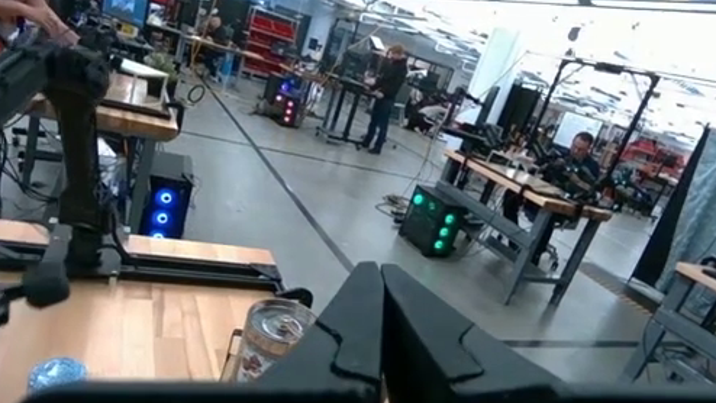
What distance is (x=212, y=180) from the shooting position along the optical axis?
3805mm

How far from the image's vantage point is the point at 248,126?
5.601 meters

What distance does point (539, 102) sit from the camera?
3.475 meters

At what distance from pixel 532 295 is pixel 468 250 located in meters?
0.696

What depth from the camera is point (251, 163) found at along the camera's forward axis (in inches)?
181.05

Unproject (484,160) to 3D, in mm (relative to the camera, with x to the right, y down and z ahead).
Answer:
(865, -282, 3277)

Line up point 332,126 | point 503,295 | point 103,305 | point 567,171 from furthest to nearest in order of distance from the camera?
1. point 332,126
2. point 503,295
3. point 567,171
4. point 103,305

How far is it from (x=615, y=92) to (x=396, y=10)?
112.36 inches

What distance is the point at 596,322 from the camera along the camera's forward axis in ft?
12.190

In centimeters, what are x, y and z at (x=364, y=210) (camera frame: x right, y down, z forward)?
(5.5, 8.8, 437.0)

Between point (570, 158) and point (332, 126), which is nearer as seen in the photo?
point (570, 158)

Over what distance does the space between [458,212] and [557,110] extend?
1.248m

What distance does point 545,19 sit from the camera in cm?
509.0

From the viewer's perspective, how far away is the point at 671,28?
4.758 meters

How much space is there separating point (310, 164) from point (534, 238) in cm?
268.4

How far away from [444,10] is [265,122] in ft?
8.372

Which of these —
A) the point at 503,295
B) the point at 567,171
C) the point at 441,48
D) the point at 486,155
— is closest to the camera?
the point at 567,171

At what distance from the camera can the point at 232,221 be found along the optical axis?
127.43 inches

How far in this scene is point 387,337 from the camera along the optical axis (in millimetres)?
87

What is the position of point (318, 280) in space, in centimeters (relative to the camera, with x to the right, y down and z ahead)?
(-24.7, 48.5, 289.3)

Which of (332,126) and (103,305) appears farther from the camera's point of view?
(332,126)

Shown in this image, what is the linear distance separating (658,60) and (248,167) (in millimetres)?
4233
